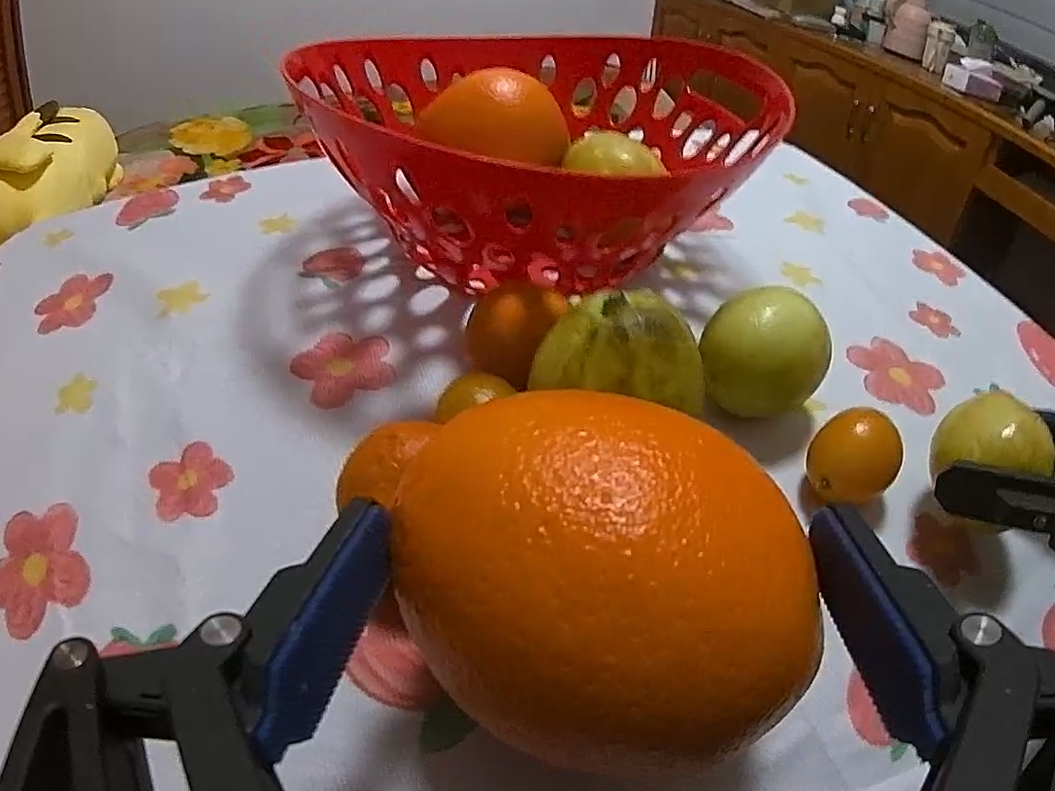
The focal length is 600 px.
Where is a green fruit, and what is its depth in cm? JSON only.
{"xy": [611, 155], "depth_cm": 28.6}
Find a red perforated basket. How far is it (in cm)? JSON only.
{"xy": [514, 223], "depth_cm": 20.4}
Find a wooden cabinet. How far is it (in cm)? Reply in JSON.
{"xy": [903, 126], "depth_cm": 132.2}
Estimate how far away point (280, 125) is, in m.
1.092
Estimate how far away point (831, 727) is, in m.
0.136
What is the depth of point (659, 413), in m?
0.105
